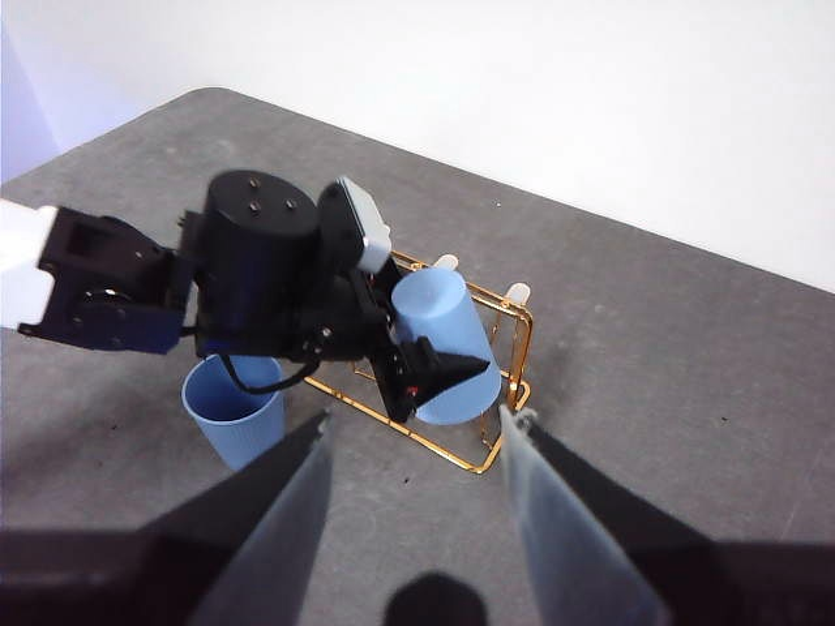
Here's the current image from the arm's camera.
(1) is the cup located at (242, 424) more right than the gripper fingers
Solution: No.
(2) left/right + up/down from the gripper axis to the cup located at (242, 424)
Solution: 15.3 cm left and 19.2 cm down.
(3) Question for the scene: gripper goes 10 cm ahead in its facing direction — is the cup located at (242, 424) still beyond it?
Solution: Yes.
